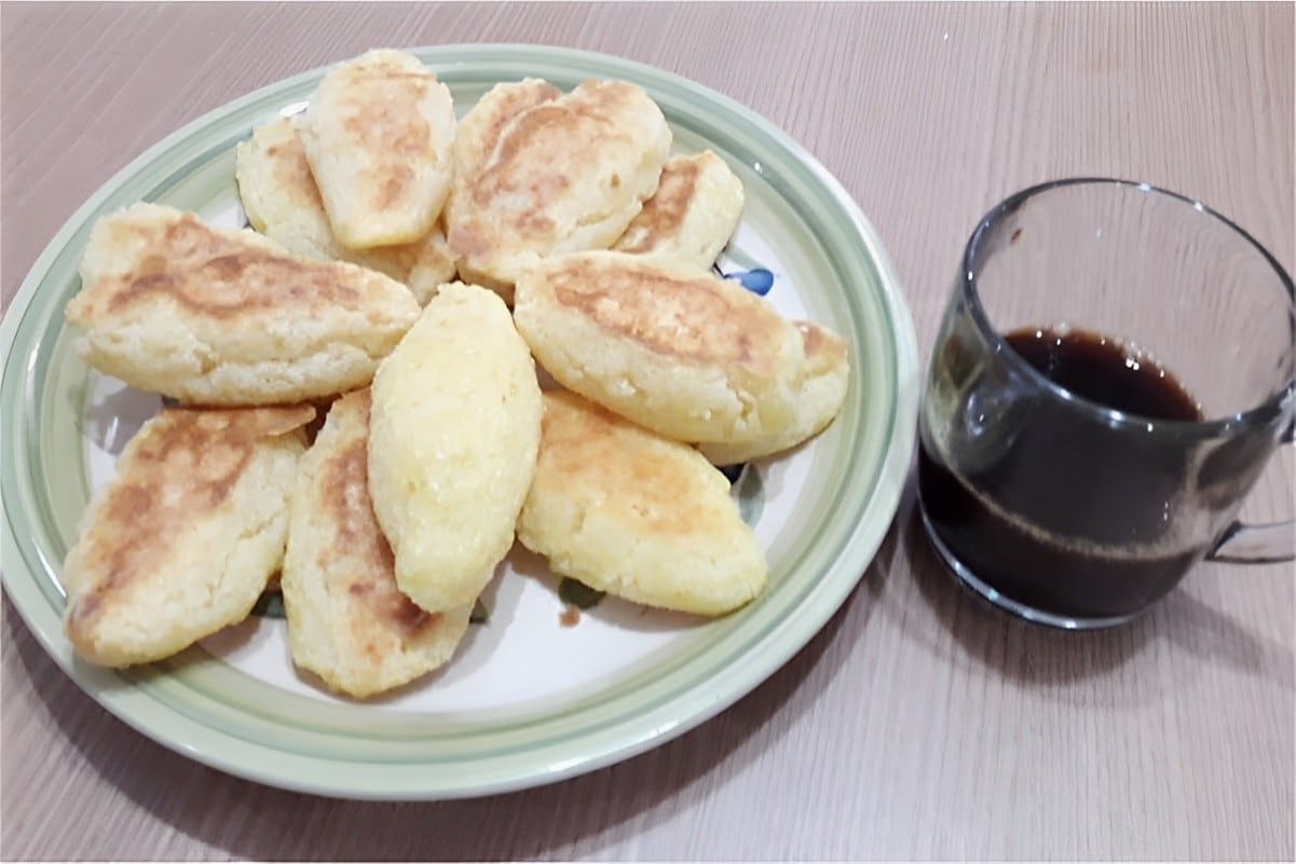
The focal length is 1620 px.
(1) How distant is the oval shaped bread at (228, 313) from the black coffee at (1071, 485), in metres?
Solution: about 0.224m
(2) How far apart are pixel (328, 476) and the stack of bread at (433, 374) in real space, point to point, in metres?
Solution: about 0.040m
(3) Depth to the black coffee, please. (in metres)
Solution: about 0.405m
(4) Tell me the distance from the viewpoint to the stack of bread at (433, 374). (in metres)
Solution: about 0.417m
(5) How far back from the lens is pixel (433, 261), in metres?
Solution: about 0.475m
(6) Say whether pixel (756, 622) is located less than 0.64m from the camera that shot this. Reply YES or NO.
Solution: YES
